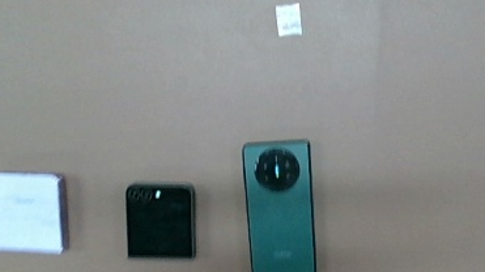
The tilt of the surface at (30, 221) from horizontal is 2 degrees.
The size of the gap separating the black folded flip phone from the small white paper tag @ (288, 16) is 182 mm.
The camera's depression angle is 83 degrees.
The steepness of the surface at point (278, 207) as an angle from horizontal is 5 degrees.
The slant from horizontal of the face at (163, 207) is 1 degree.
